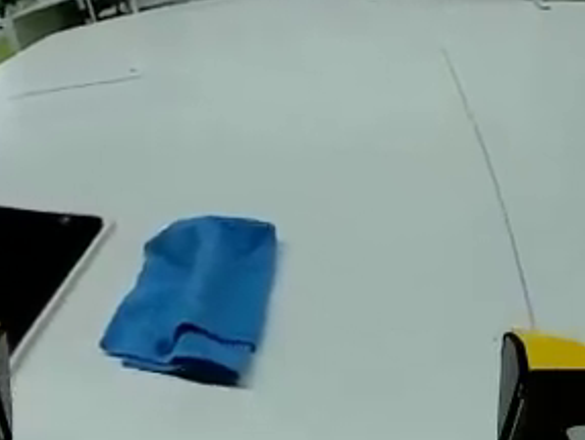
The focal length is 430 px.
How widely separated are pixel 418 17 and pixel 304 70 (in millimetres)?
272

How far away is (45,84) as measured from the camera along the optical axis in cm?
69.1

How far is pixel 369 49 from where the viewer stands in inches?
21.38

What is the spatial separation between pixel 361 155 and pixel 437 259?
0.129 m

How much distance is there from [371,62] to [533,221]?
1.064 feet

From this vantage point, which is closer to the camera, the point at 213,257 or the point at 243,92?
the point at 213,257

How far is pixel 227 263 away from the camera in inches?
10.12

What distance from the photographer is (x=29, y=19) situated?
3.358 metres

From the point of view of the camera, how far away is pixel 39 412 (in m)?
0.199

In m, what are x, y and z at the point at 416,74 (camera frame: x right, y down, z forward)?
(0.148, -0.162, 0.462)

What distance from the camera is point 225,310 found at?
0.758 ft

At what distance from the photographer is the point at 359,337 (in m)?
0.226

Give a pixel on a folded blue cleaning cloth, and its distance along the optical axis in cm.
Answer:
(200, 294), 23.2 cm

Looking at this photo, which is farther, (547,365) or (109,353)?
(109,353)

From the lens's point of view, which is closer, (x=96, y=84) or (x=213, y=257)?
(x=213, y=257)

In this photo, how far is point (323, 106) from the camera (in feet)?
1.424

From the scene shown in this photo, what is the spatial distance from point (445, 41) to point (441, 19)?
0.114m

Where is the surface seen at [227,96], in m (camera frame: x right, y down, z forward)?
(-0.077, -0.147, 0.492)
